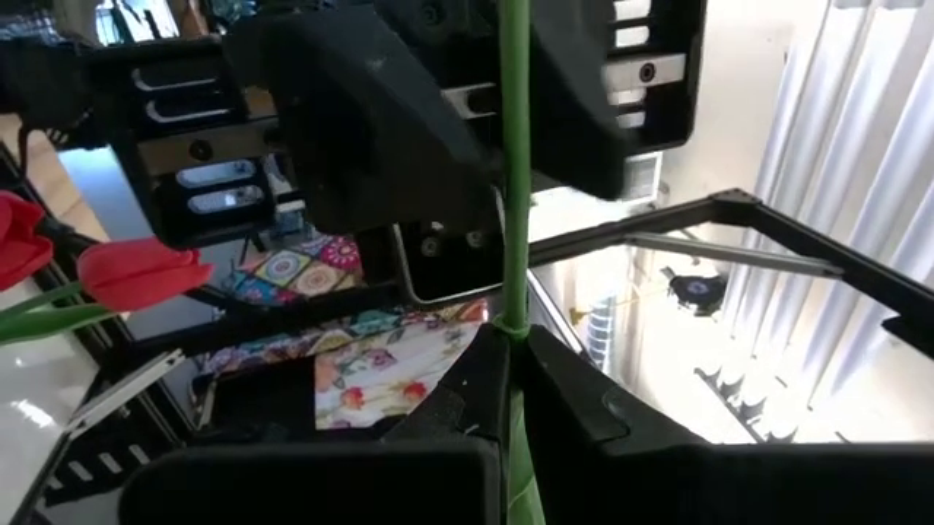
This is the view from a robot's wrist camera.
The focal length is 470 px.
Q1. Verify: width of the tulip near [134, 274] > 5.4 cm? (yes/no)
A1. no

